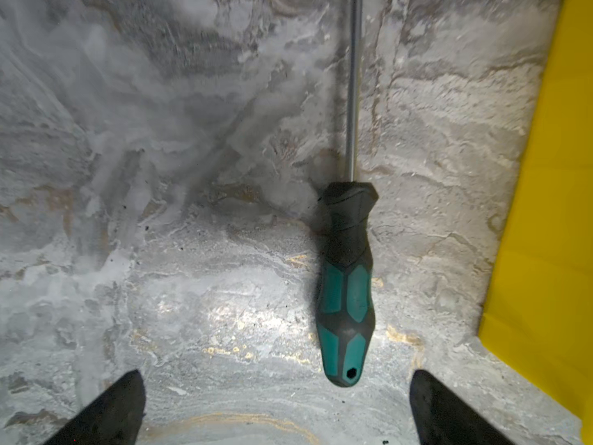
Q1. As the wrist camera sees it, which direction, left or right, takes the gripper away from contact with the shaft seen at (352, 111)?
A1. Left

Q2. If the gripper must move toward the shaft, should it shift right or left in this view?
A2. Right

